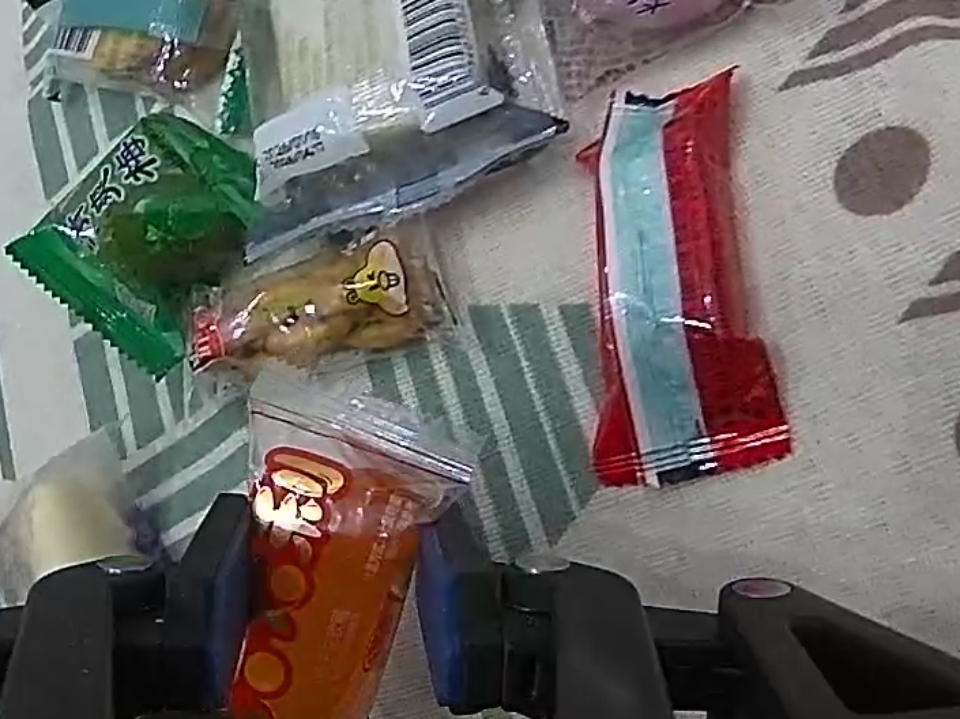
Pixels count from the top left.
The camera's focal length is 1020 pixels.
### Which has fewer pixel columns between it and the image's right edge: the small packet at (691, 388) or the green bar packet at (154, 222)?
The small packet

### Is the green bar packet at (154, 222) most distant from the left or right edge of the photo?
Right

